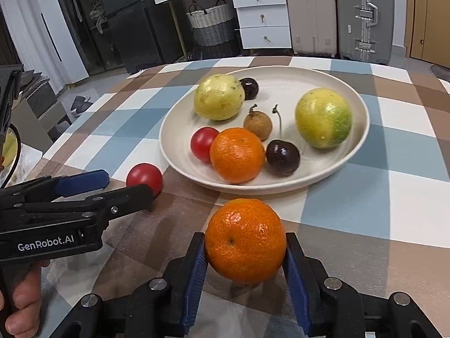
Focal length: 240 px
Prompt: In terms of actual size, which is smaller: the dark cherry at (283, 154) or the tangerine at (244, 234)?
A: the tangerine
B: the dark cherry
Response: B

Prompt: is the dark cherry at (283, 154) closer to the camera than the tangerine at (244, 234) or farther? select one please
A: closer
B: farther
Response: B

Prompt: The dark cherry at (283, 154) stays put; if you carried the red tomato at (201, 140) there, would you move it right or left across the image?
A: right
B: left
Response: A

Prompt: Measured from the camera's view, what's the offset of the tangerine at (244, 234) from the red tomato at (201, 140) in left/right, up/down and forward/back?
A: 3.4cm left, 5.6cm up, 8.8cm back
B: 3.4cm left, 5.6cm down, 8.8cm back
C: 3.4cm right, 5.6cm down, 8.8cm back
D: 3.4cm right, 5.6cm up, 8.8cm back
Response: C

